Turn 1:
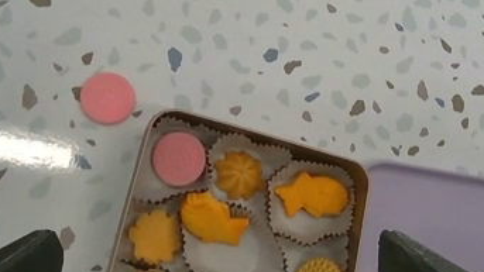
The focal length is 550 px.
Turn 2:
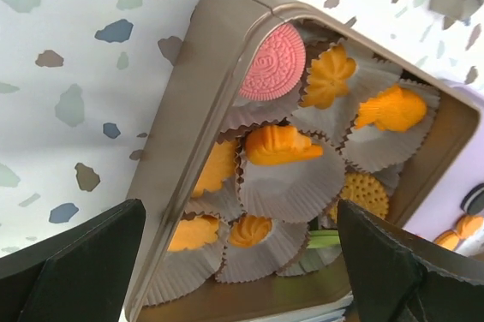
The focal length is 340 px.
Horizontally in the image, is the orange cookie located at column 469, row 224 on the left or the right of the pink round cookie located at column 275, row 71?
Right.
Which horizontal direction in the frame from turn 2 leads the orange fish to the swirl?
Left.
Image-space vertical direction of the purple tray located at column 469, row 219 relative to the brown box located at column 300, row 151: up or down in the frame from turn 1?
Down.
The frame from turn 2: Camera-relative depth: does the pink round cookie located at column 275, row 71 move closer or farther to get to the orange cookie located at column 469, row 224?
Farther.
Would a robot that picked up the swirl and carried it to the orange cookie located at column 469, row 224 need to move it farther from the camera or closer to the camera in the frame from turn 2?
Farther.
